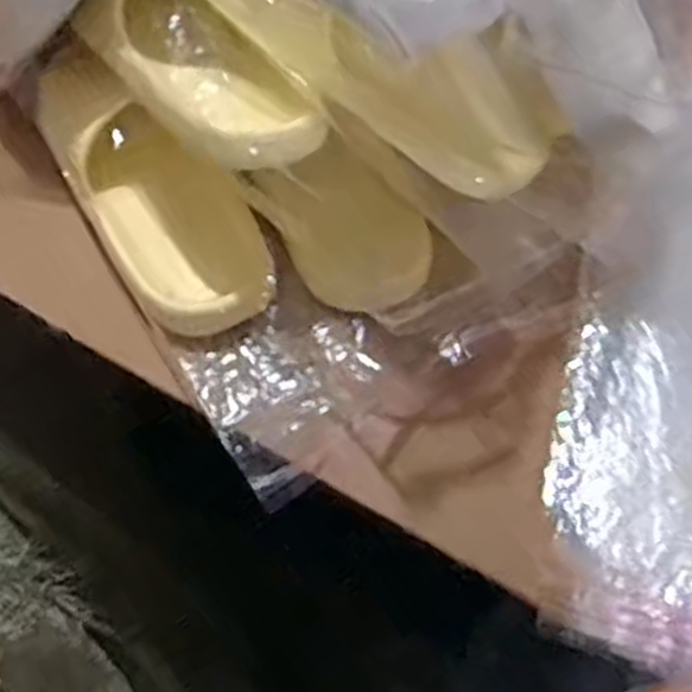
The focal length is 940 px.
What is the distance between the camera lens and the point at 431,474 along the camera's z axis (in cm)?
51.5

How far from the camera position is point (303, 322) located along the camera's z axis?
1.809ft

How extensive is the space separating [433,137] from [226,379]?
7.00 inches

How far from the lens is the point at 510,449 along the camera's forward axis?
532mm

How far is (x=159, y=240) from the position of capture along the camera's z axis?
56.3 centimetres

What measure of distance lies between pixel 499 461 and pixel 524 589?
7.1 centimetres

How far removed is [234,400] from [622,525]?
214mm

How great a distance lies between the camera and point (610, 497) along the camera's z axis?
0.500 metres

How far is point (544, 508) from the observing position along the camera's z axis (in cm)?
50.3

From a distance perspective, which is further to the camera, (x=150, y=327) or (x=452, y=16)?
(x=150, y=327)

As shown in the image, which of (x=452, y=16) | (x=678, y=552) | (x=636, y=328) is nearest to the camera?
(x=452, y=16)

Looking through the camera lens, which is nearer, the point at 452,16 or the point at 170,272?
the point at 452,16

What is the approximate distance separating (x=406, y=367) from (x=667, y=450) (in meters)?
0.146

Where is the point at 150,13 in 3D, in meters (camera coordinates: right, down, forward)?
(-0.112, -0.190, 0.520)

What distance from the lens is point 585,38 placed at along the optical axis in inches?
20.08

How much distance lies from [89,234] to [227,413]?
156 mm

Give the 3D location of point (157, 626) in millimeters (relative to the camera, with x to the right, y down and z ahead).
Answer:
(-164, 241, 828)

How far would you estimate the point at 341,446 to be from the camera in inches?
20.52

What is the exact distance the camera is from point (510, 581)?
48.5 centimetres

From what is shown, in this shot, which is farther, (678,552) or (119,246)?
(119,246)

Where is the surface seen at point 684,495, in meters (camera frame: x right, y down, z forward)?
(0.174, 0.076, 0.503)

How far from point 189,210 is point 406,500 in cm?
21.8

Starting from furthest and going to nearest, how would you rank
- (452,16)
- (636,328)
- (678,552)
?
(636,328) > (678,552) > (452,16)
